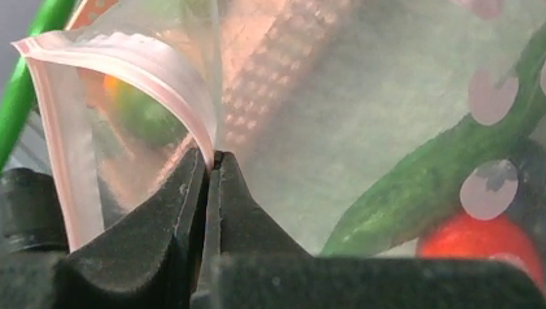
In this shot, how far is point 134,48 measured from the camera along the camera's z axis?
0.459ft

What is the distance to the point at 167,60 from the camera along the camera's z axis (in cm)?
13.9

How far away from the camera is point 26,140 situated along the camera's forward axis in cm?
66.7

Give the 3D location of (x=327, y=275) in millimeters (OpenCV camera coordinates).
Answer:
(3, 7, 34)

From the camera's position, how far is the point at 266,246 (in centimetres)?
8.5

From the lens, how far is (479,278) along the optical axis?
3.5 centimetres

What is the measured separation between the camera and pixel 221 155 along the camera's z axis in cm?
13.6

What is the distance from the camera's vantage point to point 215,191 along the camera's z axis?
0.363 ft

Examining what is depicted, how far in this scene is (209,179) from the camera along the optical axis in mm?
120

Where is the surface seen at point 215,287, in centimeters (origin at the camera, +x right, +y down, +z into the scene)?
(-0.3, 0.8, 3.3)

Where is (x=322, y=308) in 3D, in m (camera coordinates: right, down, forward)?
(0.003, 0.008, 0.033)

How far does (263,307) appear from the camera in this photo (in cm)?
3.2
